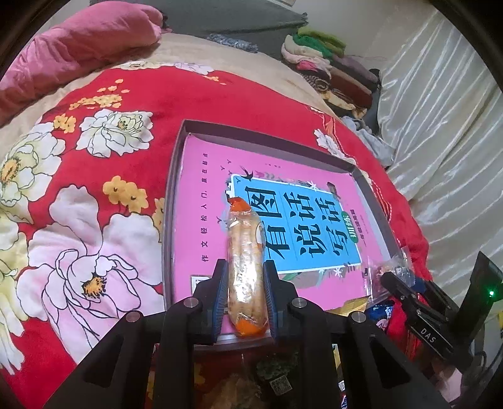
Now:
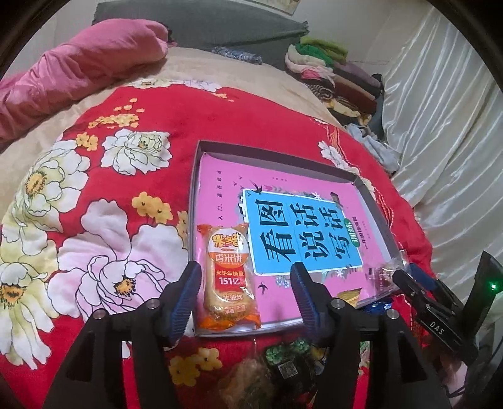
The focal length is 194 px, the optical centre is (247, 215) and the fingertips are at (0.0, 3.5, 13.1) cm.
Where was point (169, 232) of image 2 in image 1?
[144, 222]
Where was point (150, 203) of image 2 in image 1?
[123, 189]
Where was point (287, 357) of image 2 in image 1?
[280, 371]
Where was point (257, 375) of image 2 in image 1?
[246, 394]
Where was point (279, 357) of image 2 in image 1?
[271, 372]
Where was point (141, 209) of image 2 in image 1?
[113, 195]
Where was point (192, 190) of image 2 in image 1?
[172, 173]
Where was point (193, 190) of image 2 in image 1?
[174, 174]
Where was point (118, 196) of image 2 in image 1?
[90, 181]
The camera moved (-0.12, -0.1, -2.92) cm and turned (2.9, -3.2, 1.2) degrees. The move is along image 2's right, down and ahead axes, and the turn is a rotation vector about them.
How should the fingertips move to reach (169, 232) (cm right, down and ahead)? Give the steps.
In image 1: (144, 222)
Lens distortion: too large to triangulate
Depth ~ 17.5 cm
Right of the camera ~ -7.5 cm
Down from the camera ~ 1.6 cm
From the fingertips = (right, down, depth) - fingertips = (-7.5, 1.6, 17.5) - (0.0, 3.5, 13.1) = (-7.5, -1.9, 4.4) cm
If I closed now, would that point be between the fingertips? no
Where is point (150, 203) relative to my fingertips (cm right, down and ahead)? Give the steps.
In image 1: (123, 189)
Lens distortion: too large to triangulate
Depth ~ 17.3 cm
Right of the camera ~ -9.5 cm
Down from the camera ~ -1.2 cm
From the fingertips = (right, down, depth) - fingertips = (-9.5, -1.2, 17.3) - (0.0, 3.5, 13.1) = (-9.5, -4.7, 4.2) cm
If I closed now, would that point be between the fingertips? no
